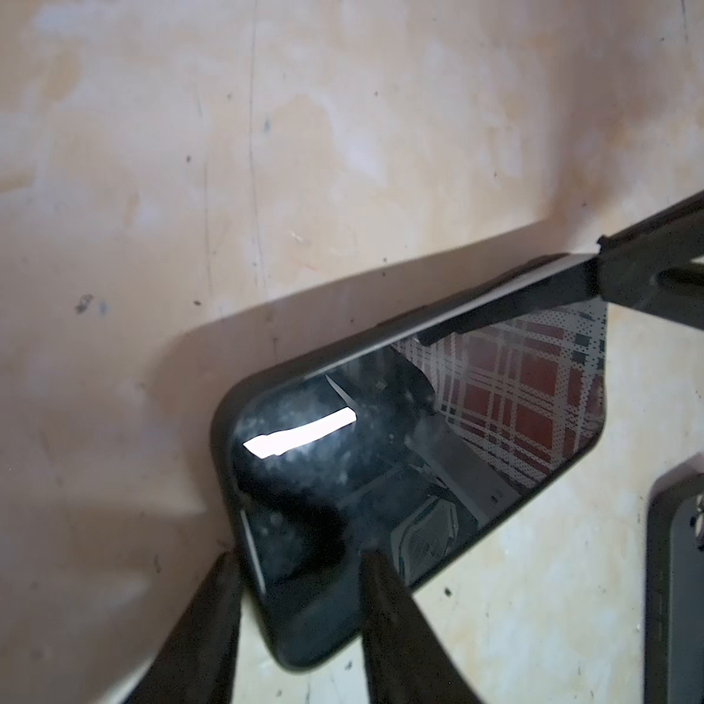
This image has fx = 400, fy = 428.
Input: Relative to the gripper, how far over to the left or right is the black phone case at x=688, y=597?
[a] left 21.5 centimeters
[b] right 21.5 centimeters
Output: b
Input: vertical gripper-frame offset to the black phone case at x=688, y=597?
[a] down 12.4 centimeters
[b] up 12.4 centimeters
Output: a
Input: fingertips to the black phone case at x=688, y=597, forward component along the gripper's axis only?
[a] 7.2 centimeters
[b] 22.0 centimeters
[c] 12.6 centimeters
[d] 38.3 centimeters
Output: a
